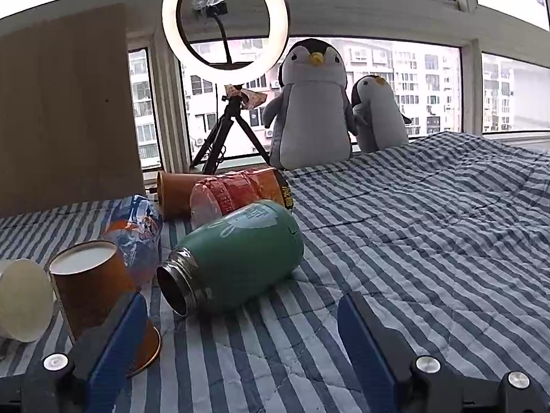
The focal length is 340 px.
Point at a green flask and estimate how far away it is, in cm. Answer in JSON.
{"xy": [237, 255], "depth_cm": 25.9}
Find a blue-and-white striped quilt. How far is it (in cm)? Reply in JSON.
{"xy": [504, 258], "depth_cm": 27.7}
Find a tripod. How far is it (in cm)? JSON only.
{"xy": [216, 137], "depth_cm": 62.8}
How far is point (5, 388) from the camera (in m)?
0.060
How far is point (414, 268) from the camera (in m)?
0.294
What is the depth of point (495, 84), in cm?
84.2
